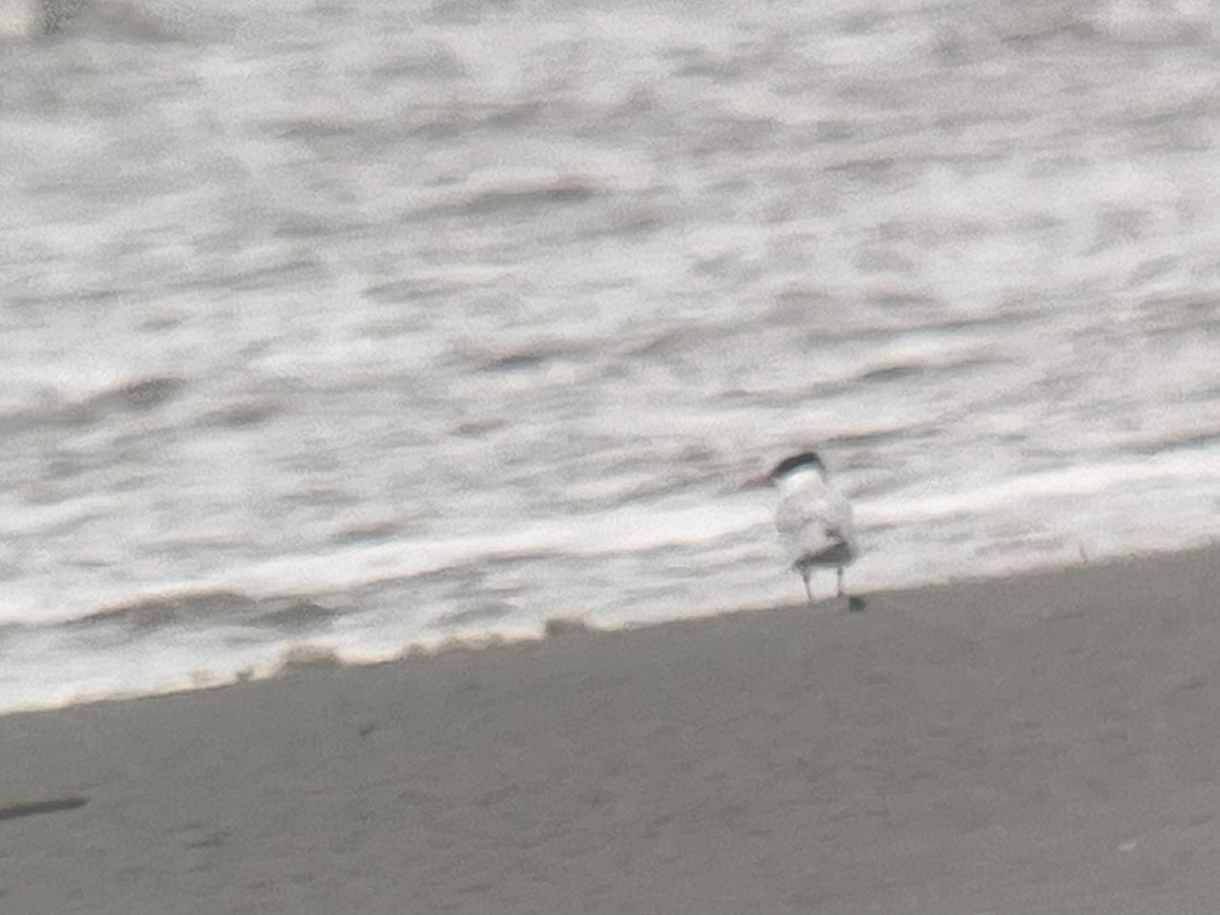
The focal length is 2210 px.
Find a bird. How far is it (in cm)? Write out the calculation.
Pixel: (812, 520)
Opposite edges: (787, 458), (849, 609)
Apparent span = sqrt((849 - 787)**2 + (609 - 458)**2) = 163 px
Physical span ~ 31.0 cm
Depth = focal length * physical span / apparent span = 2210 * 31.0 / 163 = 420.3 cm
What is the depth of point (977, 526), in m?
4.32
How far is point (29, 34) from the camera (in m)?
3.33
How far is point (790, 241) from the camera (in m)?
3.74
